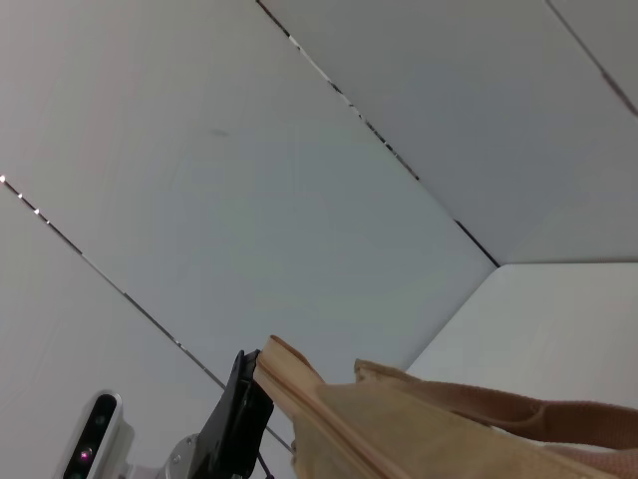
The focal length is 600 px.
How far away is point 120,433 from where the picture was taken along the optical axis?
0.446 m

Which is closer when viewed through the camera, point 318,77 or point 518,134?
point 518,134

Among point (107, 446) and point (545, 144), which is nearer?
point (107, 446)

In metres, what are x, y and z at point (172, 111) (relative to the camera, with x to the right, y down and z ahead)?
(-0.197, -0.167, 0.781)

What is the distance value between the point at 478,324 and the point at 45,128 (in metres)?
0.598

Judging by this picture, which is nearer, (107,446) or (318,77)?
(107,446)

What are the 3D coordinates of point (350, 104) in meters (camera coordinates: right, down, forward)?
(0.035, -0.192, 0.849)

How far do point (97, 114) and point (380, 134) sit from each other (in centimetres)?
37.6

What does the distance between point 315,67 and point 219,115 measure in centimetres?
15.0

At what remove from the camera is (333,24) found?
2.477 ft

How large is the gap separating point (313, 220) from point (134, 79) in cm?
29.2

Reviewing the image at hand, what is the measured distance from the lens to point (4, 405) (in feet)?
2.385

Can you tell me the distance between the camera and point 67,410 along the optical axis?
74.6 cm

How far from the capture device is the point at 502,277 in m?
0.849

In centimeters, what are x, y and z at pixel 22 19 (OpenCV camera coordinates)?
(-36.6, -26.7, 73.5)

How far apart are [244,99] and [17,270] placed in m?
0.353

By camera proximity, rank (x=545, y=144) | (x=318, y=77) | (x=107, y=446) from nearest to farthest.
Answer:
(x=107, y=446) → (x=545, y=144) → (x=318, y=77)

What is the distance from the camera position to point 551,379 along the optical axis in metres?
0.593

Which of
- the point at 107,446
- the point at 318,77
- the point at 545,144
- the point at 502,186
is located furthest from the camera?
the point at 318,77

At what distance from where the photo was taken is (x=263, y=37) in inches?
32.03

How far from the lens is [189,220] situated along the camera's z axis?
786 millimetres

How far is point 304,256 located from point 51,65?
0.395 meters

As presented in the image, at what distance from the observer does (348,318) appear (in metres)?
0.841
